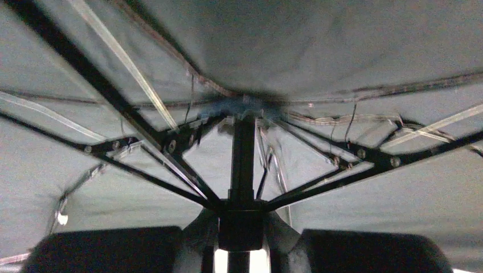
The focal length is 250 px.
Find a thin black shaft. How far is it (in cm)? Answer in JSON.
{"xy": [244, 136], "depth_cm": 13.0}
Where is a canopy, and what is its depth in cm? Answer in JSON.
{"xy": [326, 56], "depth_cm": 12.4}
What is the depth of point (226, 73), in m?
0.129
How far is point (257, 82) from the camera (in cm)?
13.3
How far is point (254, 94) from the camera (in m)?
0.139
